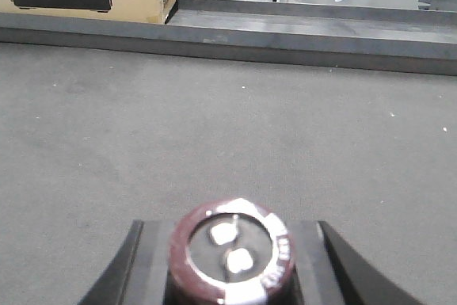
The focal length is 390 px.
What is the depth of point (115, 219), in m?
0.559
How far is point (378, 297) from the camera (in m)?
0.076
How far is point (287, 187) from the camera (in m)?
0.617
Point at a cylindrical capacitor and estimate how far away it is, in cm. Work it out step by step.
Position in the image: (232, 247)
Edges: (170, 272), (291, 272)
Size in the image = 291 - 170 = 121 px
Physical size: about 2.7 cm
Depth = focal length * physical size / size in the image = 390 * 2.7 / 121 = 8.7 cm
